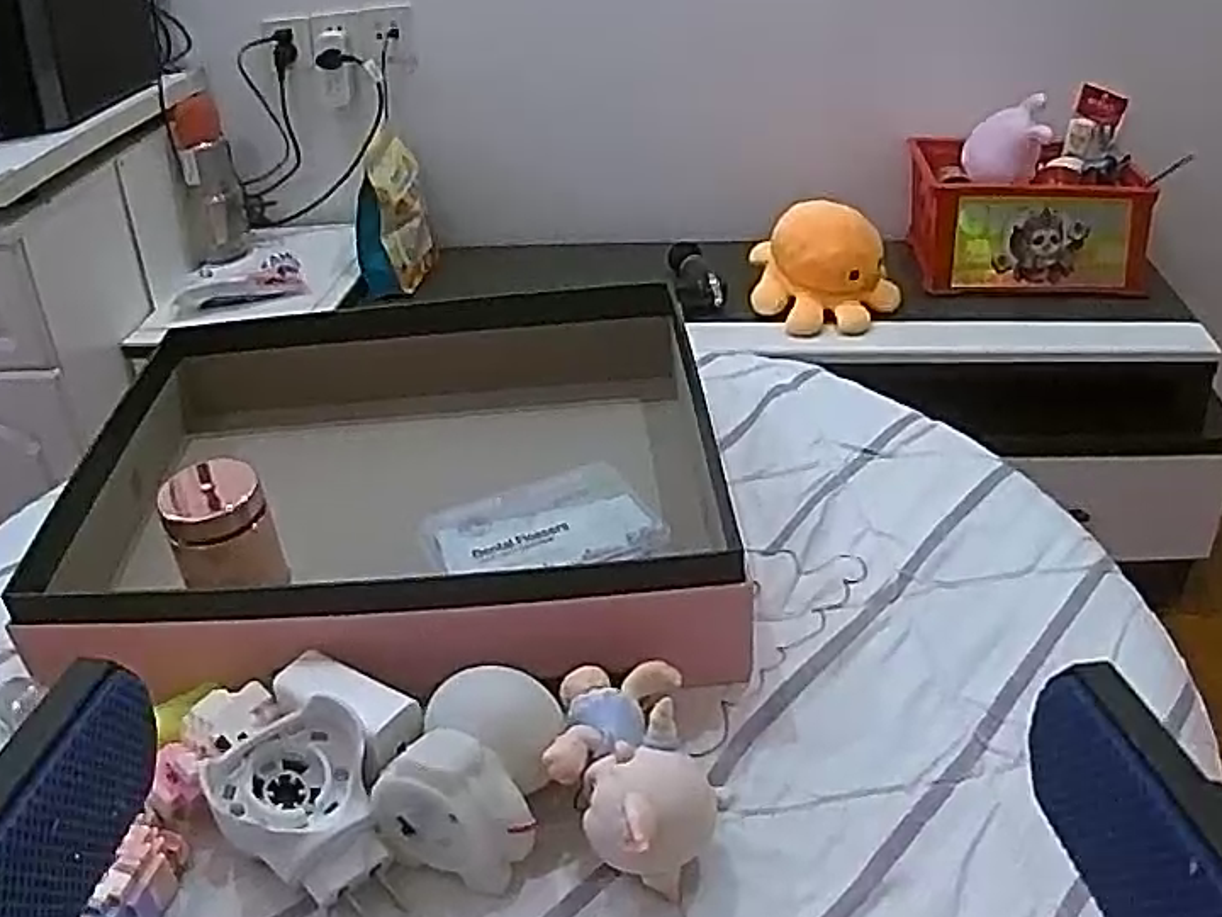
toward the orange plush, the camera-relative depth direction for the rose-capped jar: farther
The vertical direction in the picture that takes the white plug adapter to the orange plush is up.
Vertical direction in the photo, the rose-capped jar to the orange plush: up.
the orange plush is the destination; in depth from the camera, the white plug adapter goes farther
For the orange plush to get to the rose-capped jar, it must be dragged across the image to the left.
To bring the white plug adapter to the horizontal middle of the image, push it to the right.
